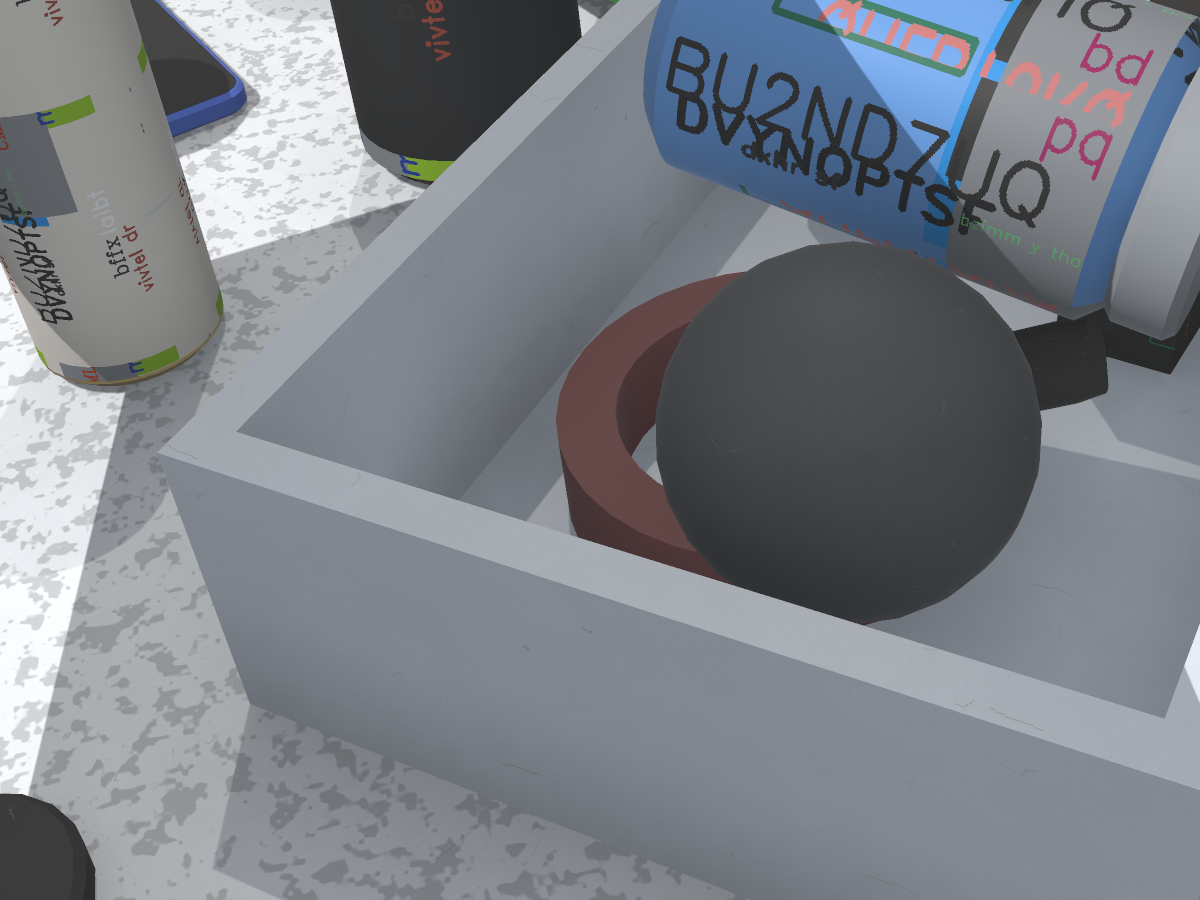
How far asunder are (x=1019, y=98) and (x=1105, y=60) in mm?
17

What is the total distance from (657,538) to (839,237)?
0.151 metres

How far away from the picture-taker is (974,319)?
0.307m

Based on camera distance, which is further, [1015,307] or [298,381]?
[1015,307]

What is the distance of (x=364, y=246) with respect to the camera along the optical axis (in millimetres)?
509

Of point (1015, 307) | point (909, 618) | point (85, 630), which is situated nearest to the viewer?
point (909, 618)

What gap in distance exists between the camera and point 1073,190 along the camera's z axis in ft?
1.068

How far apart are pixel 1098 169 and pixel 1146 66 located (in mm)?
22

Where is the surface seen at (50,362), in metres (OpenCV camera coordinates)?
(-0.151, -0.024, 0.468)

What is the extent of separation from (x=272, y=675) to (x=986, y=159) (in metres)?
0.182

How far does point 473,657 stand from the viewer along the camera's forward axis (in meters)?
0.321

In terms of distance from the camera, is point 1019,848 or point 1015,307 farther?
point 1015,307

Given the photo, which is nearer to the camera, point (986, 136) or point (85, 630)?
point (986, 136)

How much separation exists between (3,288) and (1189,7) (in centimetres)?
34.2

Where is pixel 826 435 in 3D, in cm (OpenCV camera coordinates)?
(3.9, -0.2, 29.4)

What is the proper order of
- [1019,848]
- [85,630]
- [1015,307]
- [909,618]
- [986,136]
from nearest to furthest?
1. [1019,848]
2. [986,136]
3. [909,618]
4. [85,630]
5. [1015,307]

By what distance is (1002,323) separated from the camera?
1.038ft

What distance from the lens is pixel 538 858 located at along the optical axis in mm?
340

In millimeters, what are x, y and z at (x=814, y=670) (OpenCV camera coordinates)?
(34, 35, 273)

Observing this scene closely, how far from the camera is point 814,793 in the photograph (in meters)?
0.295

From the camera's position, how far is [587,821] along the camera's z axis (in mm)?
339

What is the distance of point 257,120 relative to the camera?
573 mm

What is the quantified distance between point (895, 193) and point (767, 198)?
0.117ft
